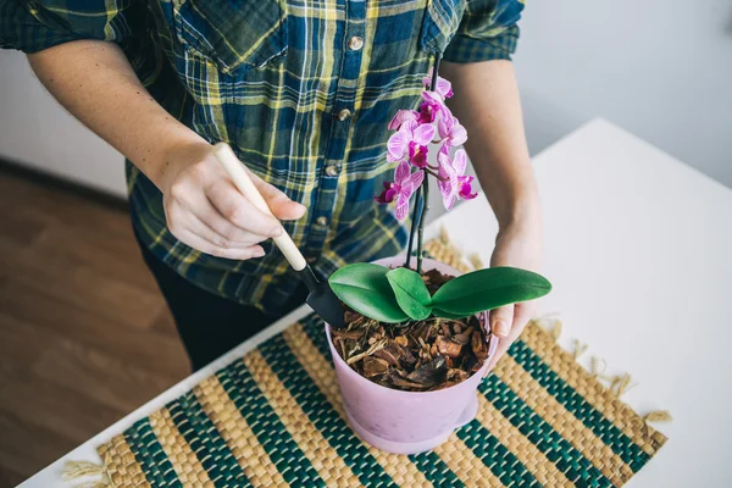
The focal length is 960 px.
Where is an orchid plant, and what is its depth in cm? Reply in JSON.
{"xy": [399, 192], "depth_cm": 68.6}
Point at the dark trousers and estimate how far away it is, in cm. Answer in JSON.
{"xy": [210, 314], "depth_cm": 100.2}
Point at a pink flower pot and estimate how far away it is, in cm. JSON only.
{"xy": [406, 408], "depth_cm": 73.5}
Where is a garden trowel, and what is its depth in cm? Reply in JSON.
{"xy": [284, 240], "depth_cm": 69.1}
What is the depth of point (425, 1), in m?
0.788
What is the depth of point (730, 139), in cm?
118.0
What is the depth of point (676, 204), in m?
1.028
